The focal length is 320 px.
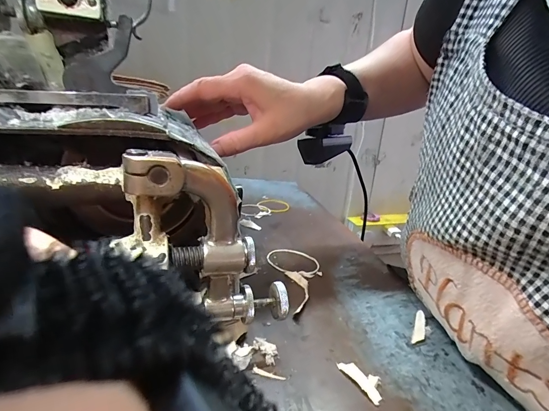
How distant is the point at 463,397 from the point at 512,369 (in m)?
0.05

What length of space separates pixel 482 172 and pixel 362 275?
0.20 metres

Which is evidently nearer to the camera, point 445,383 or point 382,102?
point 445,383

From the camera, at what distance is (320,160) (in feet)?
1.17

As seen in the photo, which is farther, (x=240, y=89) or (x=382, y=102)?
(x=382, y=102)

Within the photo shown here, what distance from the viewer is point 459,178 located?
0.17 m

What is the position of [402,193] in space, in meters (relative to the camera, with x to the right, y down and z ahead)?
(0.408, -0.039, 1.013)

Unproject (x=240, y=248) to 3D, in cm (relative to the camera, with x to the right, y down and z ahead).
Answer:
(-2.0, 2.6, 19.3)

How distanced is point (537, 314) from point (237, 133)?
232mm

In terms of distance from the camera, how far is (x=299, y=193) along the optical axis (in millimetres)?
600

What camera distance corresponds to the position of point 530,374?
0.15m

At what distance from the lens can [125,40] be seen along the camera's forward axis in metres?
0.21

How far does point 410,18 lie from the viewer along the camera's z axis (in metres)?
0.86

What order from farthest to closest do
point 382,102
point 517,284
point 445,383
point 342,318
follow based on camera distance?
point 382,102 > point 342,318 > point 445,383 > point 517,284

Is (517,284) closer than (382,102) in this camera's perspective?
Yes

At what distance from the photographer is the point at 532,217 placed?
0.411 ft

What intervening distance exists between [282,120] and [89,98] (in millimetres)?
147

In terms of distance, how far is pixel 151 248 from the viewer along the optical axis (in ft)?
0.54

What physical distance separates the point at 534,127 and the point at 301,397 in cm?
17.4

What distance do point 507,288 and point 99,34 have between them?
0.27 metres

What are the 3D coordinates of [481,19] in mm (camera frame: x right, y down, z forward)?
(117, -106, 181)

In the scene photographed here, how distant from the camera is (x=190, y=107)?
0.30 meters

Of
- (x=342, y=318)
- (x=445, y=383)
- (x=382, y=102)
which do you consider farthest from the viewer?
(x=382, y=102)
